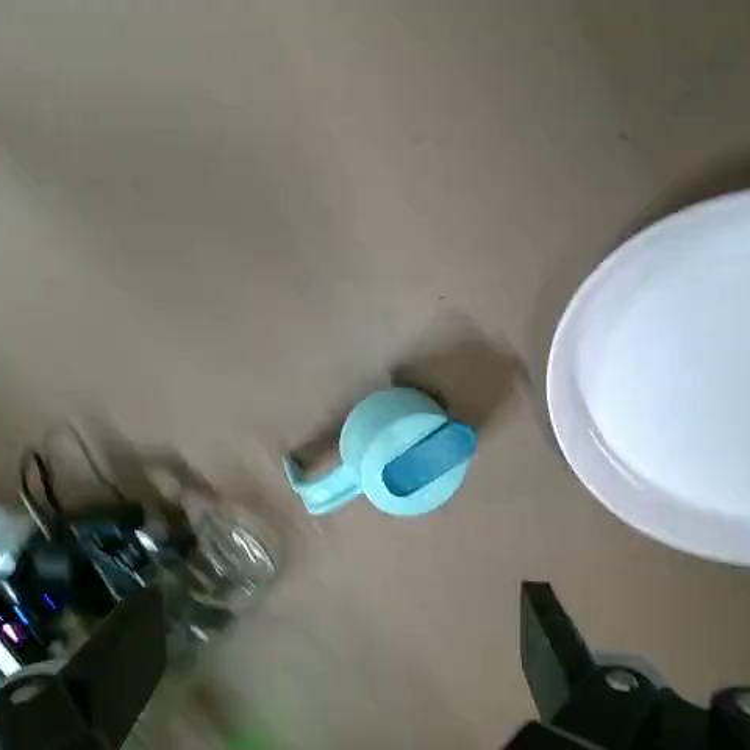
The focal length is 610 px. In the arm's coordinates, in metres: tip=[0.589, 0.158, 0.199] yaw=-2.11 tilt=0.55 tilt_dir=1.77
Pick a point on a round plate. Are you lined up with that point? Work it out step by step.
Round plate: at (713, 360)
Where the gripper would land: (519, 324)
Offset right in the picture ≈ 0.091 m
Offset up in the picture ≈ -0.003 m
Picture right, in the arm's axes = (cos(yaw), sin(yaw)) = (cos(-2.11), sin(-2.11)) = (-0.513, -0.858)
Picture up, in the arm's axes = (-sin(yaw), cos(yaw)) = (0.858, -0.513)
Move = offset right × picture right + offset up × picture up = 0.091 × (-0.513, -0.858) + (-0.003) × (0.858, -0.513) = (-0.049, -0.077) m
Target = tip + move = (0.589, 0.158) + (-0.049, -0.077) = (0.540, 0.081) m
Distance to move = √((-0.049)² + (-0.077)²) = 0.091 m
Lined up (within 0.02 m)? 0.091 ≥ 0.02, so no
